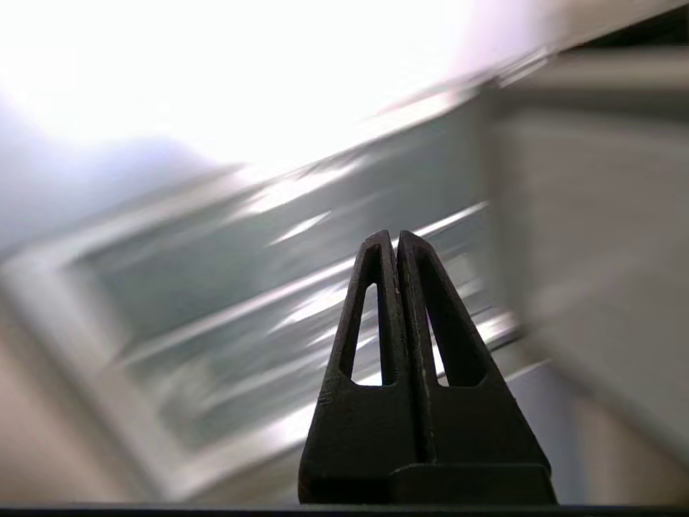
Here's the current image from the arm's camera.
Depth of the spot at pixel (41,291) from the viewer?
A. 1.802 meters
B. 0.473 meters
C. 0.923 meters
B
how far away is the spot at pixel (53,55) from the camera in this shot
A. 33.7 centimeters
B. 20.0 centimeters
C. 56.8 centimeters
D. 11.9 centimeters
A
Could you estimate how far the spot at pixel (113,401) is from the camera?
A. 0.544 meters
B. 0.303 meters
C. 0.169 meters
A
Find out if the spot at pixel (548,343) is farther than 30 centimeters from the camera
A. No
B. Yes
B
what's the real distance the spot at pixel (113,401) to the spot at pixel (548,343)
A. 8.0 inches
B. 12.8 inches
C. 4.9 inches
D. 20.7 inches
D
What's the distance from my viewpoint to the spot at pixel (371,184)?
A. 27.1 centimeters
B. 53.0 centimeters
B
